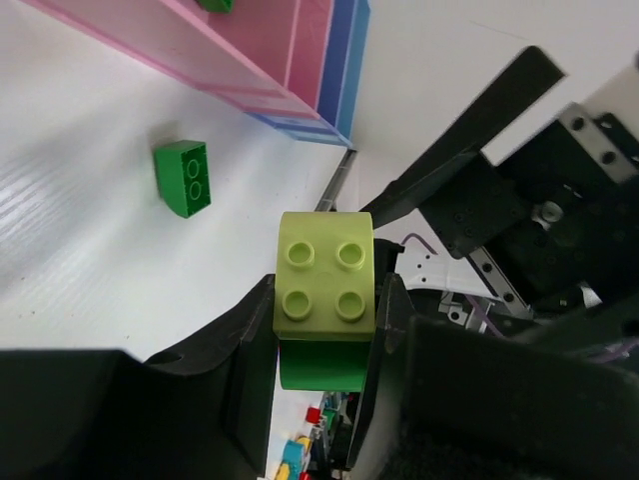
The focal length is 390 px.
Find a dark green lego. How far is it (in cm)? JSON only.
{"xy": [181, 160], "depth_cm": 25.7}
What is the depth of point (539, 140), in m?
0.20
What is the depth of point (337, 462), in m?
1.13
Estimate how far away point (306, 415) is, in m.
0.86
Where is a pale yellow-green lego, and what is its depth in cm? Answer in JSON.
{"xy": [324, 274], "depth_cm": 12.5}
